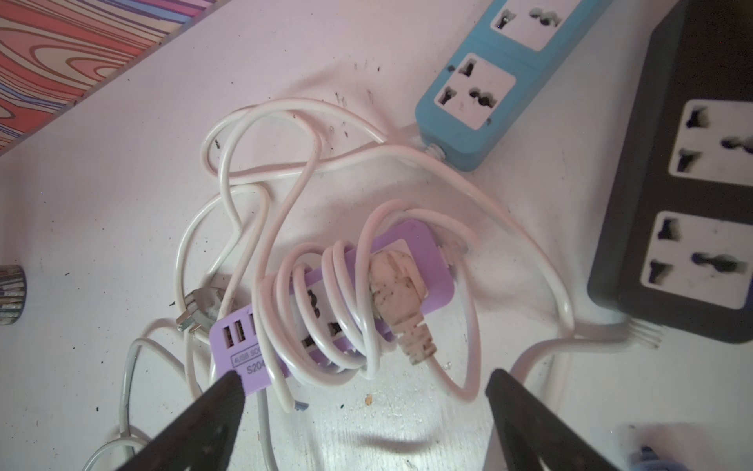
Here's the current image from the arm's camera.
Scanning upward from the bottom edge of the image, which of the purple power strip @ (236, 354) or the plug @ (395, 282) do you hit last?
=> the plug
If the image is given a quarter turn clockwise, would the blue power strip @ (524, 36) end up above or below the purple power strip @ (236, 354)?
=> below
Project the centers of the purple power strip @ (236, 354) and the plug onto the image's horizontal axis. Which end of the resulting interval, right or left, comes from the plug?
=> right
